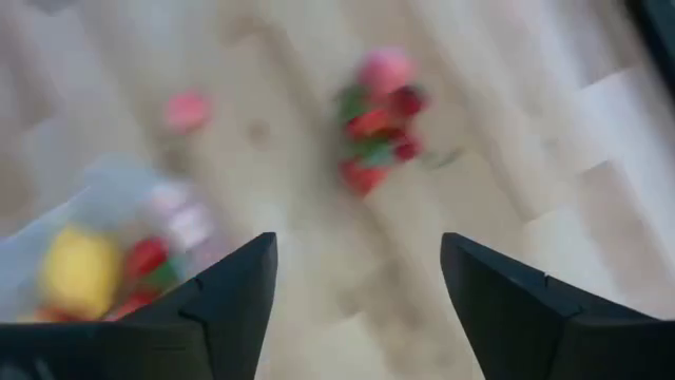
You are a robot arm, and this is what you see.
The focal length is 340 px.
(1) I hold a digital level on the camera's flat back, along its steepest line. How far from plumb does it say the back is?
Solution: 88°
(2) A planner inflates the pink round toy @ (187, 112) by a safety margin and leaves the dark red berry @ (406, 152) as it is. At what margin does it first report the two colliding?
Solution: 137 mm
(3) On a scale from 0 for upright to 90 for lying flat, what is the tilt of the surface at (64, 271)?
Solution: 81°
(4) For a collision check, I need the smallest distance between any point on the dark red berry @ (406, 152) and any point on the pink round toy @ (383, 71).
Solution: 35 mm
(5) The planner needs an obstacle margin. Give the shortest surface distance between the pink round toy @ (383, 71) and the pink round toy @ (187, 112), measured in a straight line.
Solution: 112 mm
